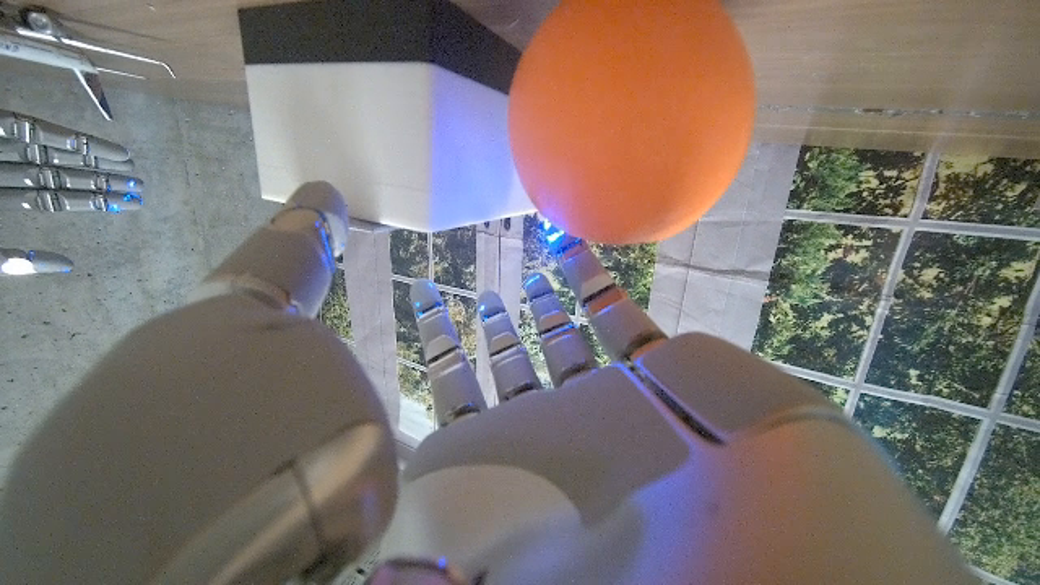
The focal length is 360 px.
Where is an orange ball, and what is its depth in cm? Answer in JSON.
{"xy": [634, 82], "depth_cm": 9.3}
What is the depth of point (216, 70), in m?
0.354
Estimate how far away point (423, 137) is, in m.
0.145
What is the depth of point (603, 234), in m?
0.118
